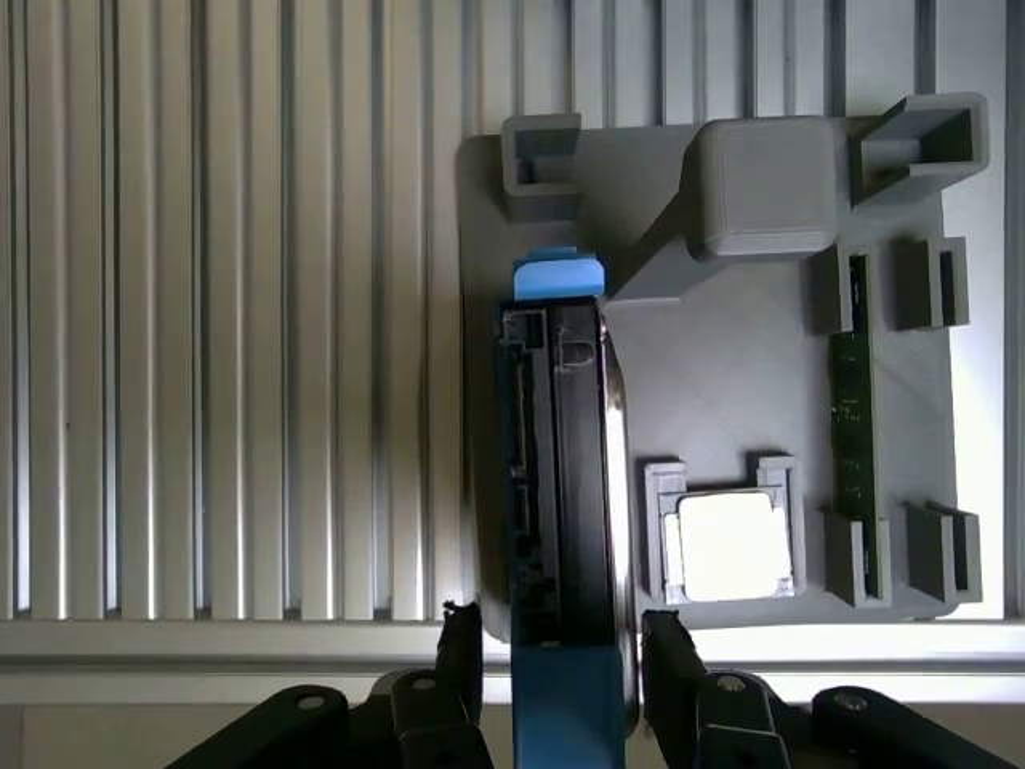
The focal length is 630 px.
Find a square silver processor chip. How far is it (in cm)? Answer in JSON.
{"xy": [727, 537], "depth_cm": 25.2}
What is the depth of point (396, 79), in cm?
27.4
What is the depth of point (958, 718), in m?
0.27
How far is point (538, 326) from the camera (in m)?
0.12
